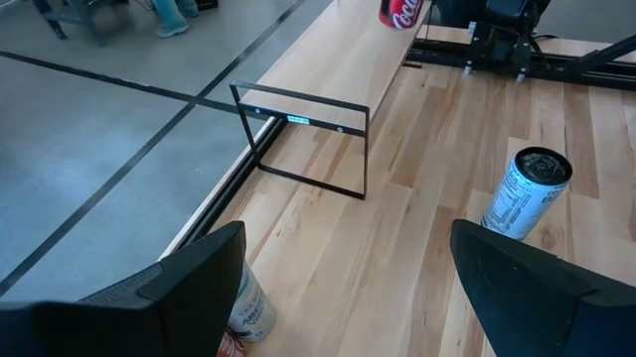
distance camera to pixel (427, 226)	18.8 in
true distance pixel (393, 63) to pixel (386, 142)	5.8 in
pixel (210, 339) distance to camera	3.2 in
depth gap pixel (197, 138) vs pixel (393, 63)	56.4 in
